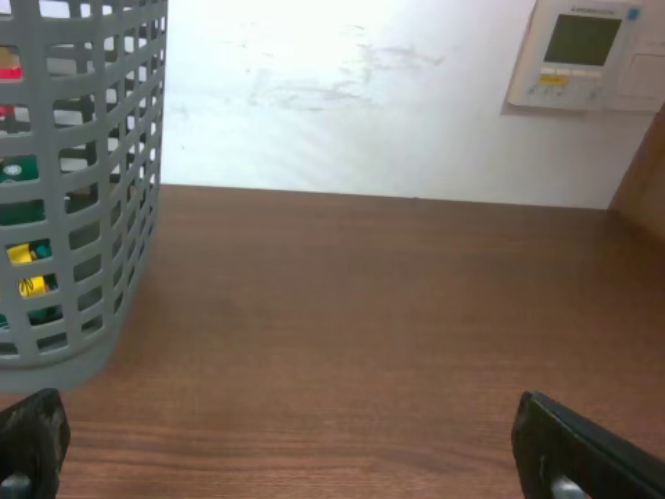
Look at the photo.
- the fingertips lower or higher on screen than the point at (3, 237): Lower.
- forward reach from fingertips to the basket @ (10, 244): 127 millimeters.
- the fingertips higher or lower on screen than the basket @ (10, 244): Lower.
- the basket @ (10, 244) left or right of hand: Left.
